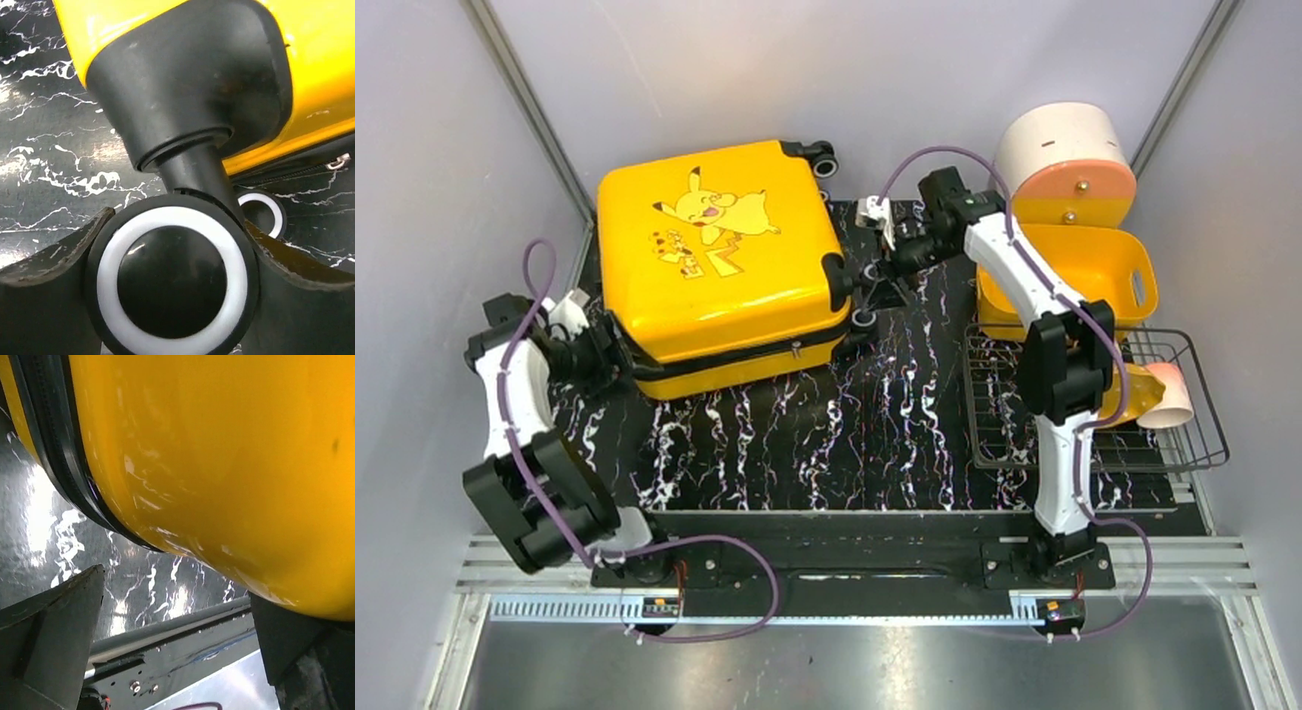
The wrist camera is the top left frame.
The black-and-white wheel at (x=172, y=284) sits 86 millimetres from the camera.
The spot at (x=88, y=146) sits 354 millimetres from the camera.
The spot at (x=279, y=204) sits 285 millimetres from the camera.
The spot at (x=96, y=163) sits 348 millimetres from the camera.
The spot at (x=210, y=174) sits 107 millimetres from the camera.
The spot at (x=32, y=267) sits 77 millimetres from the camera.
